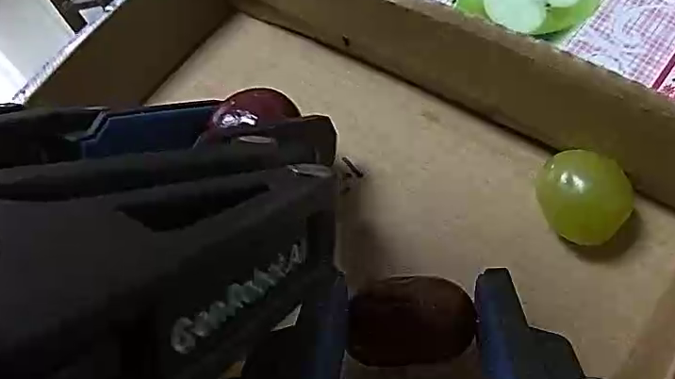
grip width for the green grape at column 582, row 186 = 25 mm
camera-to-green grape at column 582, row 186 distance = 135 mm
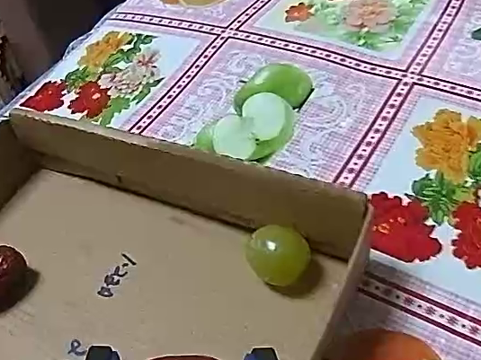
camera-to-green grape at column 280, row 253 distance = 205 mm
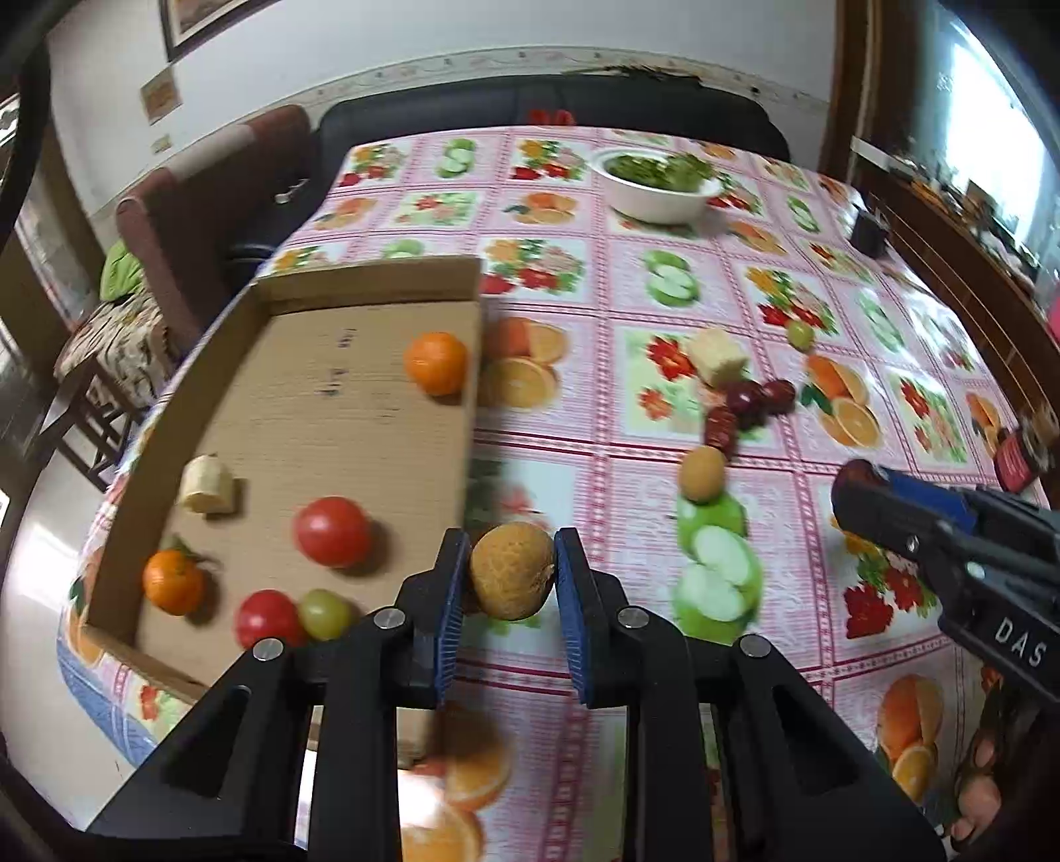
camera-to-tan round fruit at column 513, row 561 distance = 108 mm
